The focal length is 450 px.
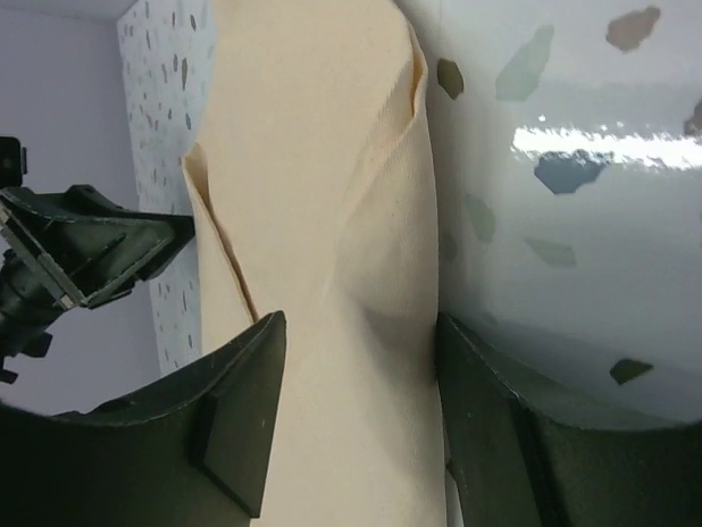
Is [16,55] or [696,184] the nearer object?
[696,184]

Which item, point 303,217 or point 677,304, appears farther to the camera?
point 303,217

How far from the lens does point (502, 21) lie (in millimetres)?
115

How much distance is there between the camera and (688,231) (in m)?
0.087

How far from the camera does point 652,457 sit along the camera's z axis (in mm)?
41

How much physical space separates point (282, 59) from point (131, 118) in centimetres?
44.8

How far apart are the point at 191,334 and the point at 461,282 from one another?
0.396 m

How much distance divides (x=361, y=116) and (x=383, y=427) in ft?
0.375

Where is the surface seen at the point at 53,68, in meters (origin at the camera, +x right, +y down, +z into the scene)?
(-0.377, -0.247, 0.575)

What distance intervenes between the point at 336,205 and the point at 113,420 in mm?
139

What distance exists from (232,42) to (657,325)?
242 millimetres

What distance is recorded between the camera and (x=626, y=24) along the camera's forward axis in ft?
0.300

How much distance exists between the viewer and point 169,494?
6.4cm

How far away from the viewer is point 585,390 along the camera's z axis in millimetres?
111

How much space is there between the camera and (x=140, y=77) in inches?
19.11

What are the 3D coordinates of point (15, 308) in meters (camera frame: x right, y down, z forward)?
(-0.263, 0.035, 0.353)

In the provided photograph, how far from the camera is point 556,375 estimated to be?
11.7 cm

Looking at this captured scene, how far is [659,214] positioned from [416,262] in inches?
2.58

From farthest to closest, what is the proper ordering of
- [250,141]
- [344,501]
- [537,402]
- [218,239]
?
[218,239] → [250,141] → [344,501] → [537,402]

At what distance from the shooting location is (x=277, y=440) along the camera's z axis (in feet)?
0.864

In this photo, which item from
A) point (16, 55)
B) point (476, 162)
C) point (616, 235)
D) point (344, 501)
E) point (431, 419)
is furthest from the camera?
point (16, 55)

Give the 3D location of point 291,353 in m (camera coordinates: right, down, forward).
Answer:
(-0.032, 0.048, 0.238)

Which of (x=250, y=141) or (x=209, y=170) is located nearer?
(x=250, y=141)
